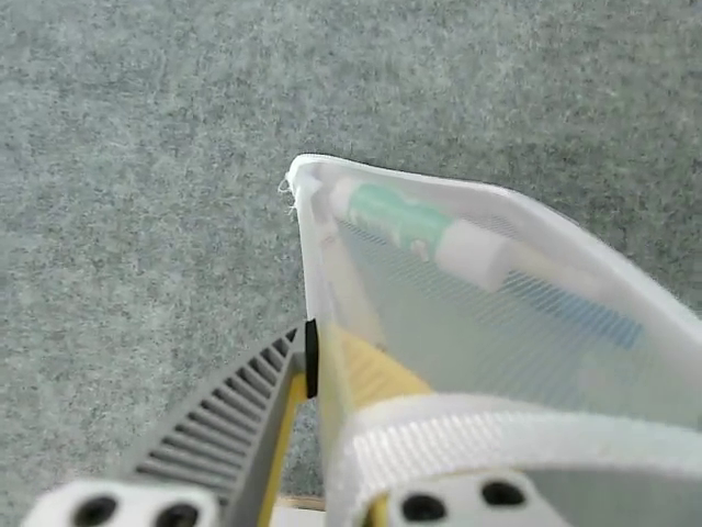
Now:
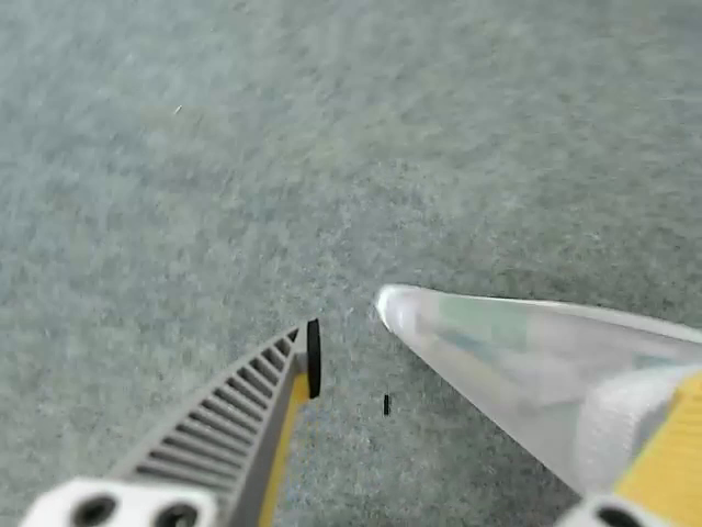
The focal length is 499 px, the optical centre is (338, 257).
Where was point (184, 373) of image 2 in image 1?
[152, 309]
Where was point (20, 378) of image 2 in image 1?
out of view
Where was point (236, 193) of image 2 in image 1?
[174, 92]
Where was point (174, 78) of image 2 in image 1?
out of view
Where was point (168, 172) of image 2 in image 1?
[88, 76]
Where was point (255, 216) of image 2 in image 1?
[201, 118]
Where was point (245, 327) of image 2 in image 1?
[210, 250]
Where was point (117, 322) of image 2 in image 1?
[67, 261]
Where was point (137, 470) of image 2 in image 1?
on the gripper
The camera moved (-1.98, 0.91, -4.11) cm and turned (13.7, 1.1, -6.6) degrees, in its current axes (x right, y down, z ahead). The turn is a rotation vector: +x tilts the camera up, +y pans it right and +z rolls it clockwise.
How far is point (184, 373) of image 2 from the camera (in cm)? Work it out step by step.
Same point in image 1: (152, 309)
Lens distortion: small
Corrected for the turn = (152, 309) rotated by (-13.7, -1.1, 6.6) degrees = (119, 411)
Shift in x = 119 - 184 = -65 px
Pixels from centre = 119 - 338 = -219 px
Depth = (focal length * move right - pixels from centre * move ahead) / shift = (499 * (-1.98) - (-219) * (-4.11)) / (-65) = (-988.02 - 900.09) / (-65) = -1888.11 / (-65) = 29.0 cm
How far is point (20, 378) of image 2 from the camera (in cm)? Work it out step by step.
Same point in image 1: out of view, so can't triangulate
Depth: about 28.5 cm
